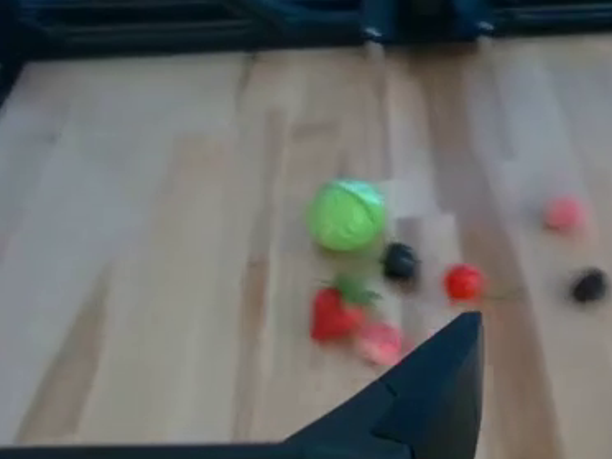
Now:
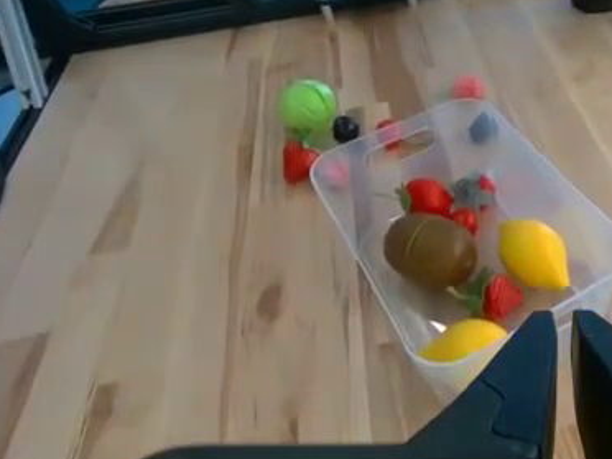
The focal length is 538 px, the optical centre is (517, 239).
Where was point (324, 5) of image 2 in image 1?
[372, 42]
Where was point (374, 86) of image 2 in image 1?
[435, 181]
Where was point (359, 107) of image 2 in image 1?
[415, 218]
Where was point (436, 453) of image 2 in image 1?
on the gripper
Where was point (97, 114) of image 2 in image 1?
[54, 171]
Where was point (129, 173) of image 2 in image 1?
[89, 288]
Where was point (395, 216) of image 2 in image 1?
hidden
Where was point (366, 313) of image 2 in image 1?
out of view
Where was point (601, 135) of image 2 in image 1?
out of view
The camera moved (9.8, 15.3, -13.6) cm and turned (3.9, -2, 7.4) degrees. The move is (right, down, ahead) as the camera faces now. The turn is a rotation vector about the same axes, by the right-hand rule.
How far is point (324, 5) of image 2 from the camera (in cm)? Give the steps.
Same point in image 1: (372, 42)
Lens distortion: small
Without the rotation = (372, 42) rotated by (-3.9, 2, -7.4) degrees = (374, 102)
Parallax in y = 102 - 5 = 97 px
Pixels from centre = 102 - 239 = -137 px
Depth = (focal length * move down - pixels from centre * move ahead) / parallax = (538 * 15.3 - (-137) * (-13.6)) / 97 = (8231.4 - 1863.2) / 97 = 6368.2 / 97 = 65.7 cm
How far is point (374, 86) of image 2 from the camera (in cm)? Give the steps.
Same point in image 1: (435, 181)
Lens distortion: small
Without the rotation = (435, 181) rotated by (-3.9, 2, -7.4) degrees = (450, 228)
Parallax in y = 228 - 86 = 142 px
Pixels from centre = 228 - 239 = -11 px
Depth = (focal length * move down - pixels from centre * move ahead) / parallax = (538 * 15.3 - (-11) * (-13.6)) / 142 = (8231.4 - 149.6) / 142 = 8081.8 / 142 = 56.9 cm
